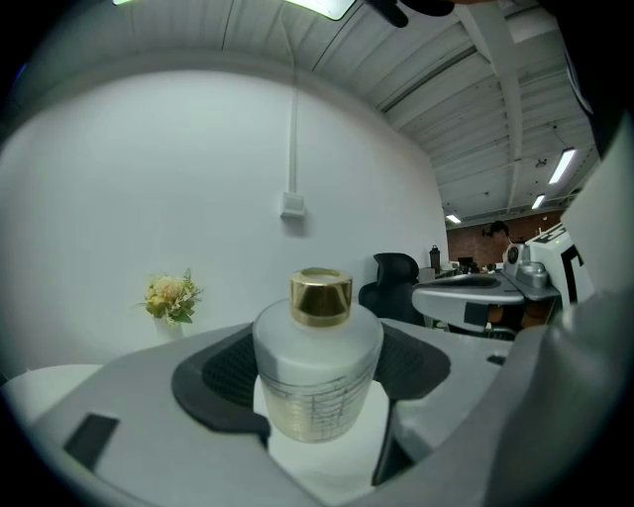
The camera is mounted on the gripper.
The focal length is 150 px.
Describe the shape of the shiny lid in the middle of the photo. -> The lid is a short cylinder.
For this image, determine the depth of the spot at pixel (395, 139). (in centimeters) -> 110.9
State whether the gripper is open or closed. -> The gripper is open, with its dark fingers spread apart.
In this picture, how far from the camera is the spot at pixel (204, 186) (centimeters)? -> 41.8
Is it more than 3.1 cm from the camera to the small bottle located at (317, 372)? -> Yes.
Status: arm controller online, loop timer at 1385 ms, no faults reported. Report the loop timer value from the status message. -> The loop timer is at 1385 ms.
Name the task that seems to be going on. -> Picking up or handling a bottle
Compute the depth of the spot at pixel (191, 199) in camera coordinates. (in centimeters) -> 39.5
